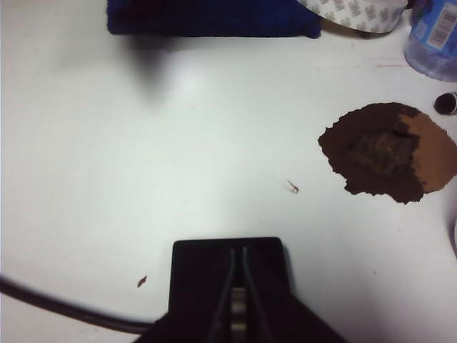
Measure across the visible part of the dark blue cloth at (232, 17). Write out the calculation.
Physical size ≈ 19.5 cm
Opposite edges: (108, 16), (319, 19)
Apparent size = √((319 - 108)² + (19 - 16)²) = 211 px
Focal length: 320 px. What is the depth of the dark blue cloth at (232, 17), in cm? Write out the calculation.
Distance from the camera = focal length · physical size / apparent size = 320 · 19.5 / 211 = 29.6 cm
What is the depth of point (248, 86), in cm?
25.1
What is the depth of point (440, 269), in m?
0.164
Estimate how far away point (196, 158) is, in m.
0.202
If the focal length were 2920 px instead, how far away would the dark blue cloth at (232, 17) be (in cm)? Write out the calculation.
Distance from the camera = focal length · physical size / apparent size = 2920 · 19.5 / 211 = 269.9 cm
